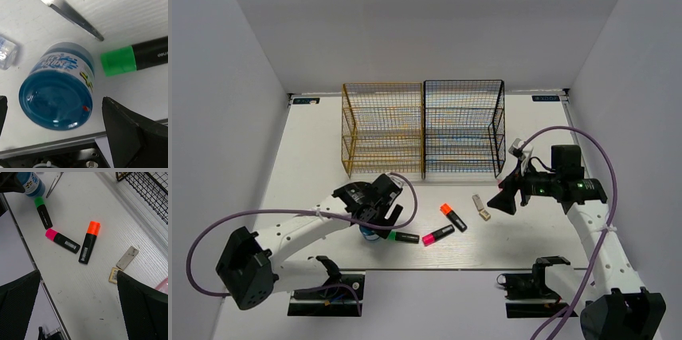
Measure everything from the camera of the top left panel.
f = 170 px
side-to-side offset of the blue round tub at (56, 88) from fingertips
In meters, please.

0.003 m to the right

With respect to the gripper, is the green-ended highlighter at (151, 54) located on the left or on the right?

Right

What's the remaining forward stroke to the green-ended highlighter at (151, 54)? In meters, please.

0.041 m

